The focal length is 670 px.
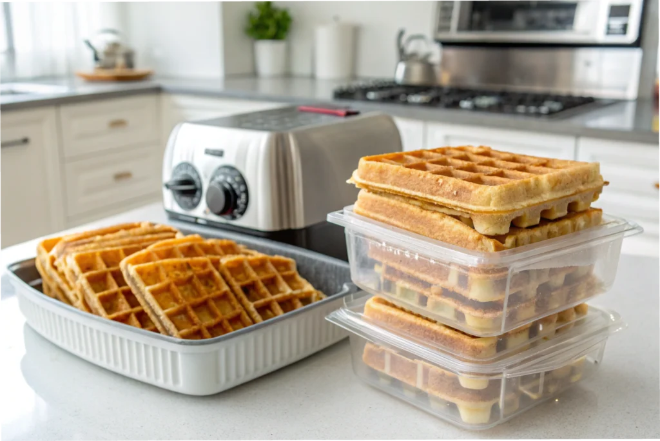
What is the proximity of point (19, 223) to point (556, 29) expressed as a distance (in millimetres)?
2289

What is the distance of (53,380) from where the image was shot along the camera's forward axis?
753 mm

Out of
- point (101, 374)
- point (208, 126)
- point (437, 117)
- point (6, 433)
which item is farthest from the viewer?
point (437, 117)

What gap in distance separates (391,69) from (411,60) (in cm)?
31

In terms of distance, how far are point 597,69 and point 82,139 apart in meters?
2.14

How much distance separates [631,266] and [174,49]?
301cm

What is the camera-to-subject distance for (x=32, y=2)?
10.5 feet

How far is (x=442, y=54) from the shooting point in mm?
3094

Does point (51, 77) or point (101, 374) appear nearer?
point (101, 374)

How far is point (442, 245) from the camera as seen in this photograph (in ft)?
2.07

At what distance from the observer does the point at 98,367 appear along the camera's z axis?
79 cm

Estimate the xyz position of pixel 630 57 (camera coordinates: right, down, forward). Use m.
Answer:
(1.19, -0.65, 2.65)

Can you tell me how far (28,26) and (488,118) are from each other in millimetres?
2312

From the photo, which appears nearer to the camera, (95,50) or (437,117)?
(437,117)

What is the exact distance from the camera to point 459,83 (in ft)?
10.1

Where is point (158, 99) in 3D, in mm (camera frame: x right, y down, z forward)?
(-805, -569, 3143)

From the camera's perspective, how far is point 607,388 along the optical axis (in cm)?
77

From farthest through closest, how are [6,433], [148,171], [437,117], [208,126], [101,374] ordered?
[148,171] > [437,117] > [208,126] > [101,374] > [6,433]

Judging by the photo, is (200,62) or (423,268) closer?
(423,268)

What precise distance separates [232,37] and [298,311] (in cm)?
305

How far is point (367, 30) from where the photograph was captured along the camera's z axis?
3.42m

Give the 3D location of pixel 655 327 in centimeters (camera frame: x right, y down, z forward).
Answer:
(45, 15, 93)

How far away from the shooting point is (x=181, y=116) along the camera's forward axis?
3113mm
